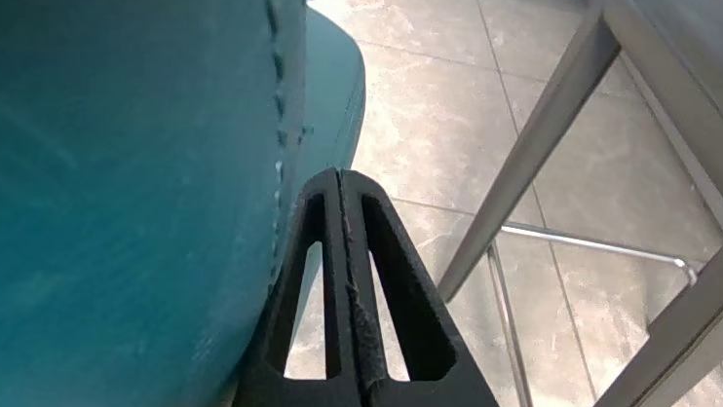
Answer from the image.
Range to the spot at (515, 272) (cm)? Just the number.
121.4
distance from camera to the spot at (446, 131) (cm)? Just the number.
149.5
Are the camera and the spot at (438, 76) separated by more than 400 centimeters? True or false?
False
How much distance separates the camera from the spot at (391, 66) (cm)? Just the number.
164.6
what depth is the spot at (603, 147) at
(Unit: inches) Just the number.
64.4
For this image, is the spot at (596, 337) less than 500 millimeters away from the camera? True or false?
False
